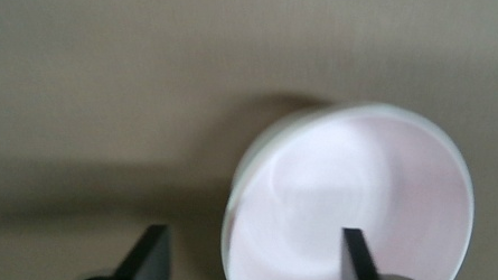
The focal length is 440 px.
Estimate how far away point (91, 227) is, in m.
0.206
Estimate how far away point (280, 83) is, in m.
0.218
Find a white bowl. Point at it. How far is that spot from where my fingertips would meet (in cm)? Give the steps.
Where the fingertips would meet: at (254, 264), depth ≈ 16.4 cm
White bowl: at (374, 168), depth ≈ 22.6 cm
Forward = object depth − fingertip depth = 22.6 − 16.4 = 6.2 cm
Right of the fingertips ≈ 5.8 cm
Down from the fingertips ≈ -2.7 cm
Distance = √(forward² + right² + down²) = √(6.2² + 5.8² + (-2.7)²) = 8.9 cm
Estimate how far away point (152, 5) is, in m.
0.196
